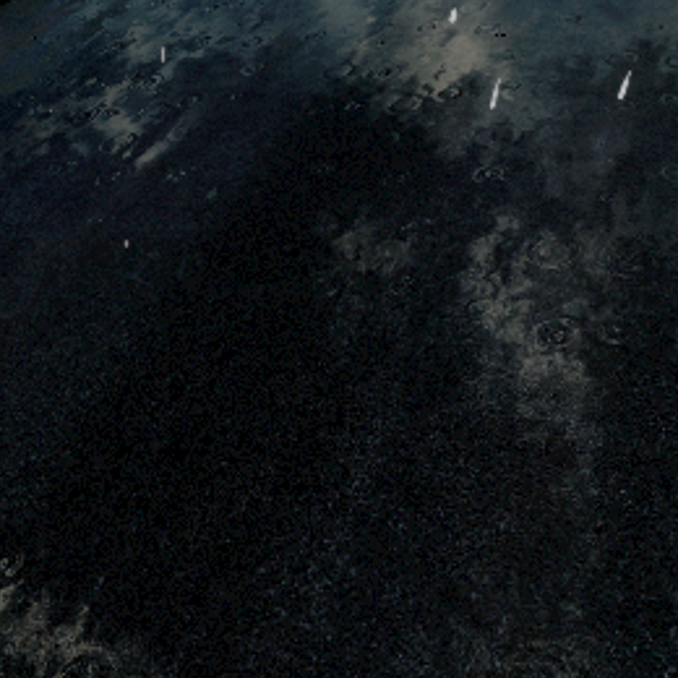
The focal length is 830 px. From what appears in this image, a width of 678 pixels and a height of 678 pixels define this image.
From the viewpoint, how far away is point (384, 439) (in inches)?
161

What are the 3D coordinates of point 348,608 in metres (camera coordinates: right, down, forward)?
(0.05, 1.11, 3.44)

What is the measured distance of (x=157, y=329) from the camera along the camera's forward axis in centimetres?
529

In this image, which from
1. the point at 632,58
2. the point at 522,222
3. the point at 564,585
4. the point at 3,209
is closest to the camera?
the point at 564,585

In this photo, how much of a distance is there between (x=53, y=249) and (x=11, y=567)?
2.93m

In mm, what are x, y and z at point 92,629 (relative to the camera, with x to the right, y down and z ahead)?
(-1040, 1250, 3721)

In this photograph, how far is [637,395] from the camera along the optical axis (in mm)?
3874

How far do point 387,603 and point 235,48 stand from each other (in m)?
6.81

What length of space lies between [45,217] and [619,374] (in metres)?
4.77

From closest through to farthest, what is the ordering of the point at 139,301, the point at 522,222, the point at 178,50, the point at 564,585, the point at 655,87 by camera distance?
the point at 564,585 < the point at 522,222 < the point at 139,301 < the point at 655,87 < the point at 178,50

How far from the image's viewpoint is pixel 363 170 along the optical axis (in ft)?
20.2

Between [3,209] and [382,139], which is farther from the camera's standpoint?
[3,209]

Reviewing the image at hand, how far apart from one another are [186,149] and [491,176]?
110 inches

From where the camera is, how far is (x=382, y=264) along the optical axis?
5.21m

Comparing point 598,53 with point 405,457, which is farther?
point 598,53

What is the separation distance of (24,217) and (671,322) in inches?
200

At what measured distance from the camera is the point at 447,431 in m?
4.03

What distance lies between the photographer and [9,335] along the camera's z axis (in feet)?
18.6

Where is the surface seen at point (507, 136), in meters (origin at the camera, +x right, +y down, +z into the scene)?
(1.25, -1.49, 6.03)

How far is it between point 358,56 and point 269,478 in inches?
198

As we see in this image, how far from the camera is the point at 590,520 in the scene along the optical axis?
11.3 feet

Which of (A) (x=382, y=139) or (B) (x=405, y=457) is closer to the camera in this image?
(B) (x=405, y=457)

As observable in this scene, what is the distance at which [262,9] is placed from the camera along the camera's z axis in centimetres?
948
